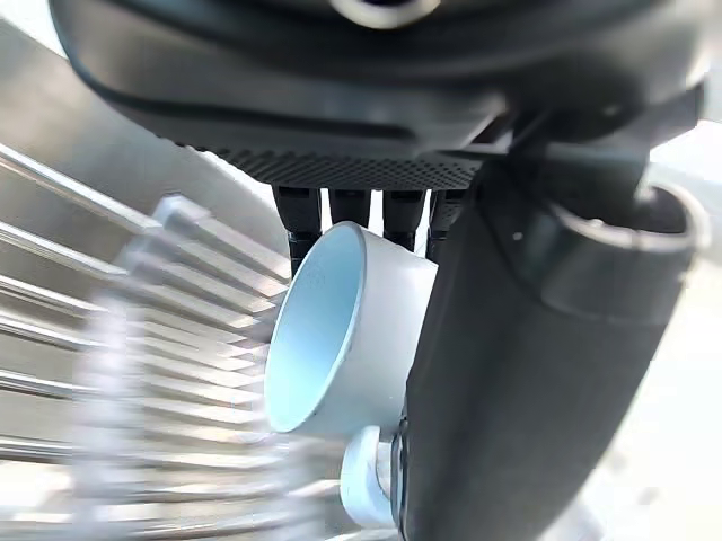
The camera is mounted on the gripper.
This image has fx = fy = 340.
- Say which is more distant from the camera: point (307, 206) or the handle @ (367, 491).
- point (307, 206)
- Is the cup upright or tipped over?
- It's tilted on its side, with the opening facing left.
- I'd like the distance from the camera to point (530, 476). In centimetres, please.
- approx. 6.1 centimeters
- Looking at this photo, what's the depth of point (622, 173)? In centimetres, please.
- approx. 4.6 centimeters
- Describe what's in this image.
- A black robotic hand is gripping a pale blue and white cup above a rack of parallel slats in what looks like a metal basin.
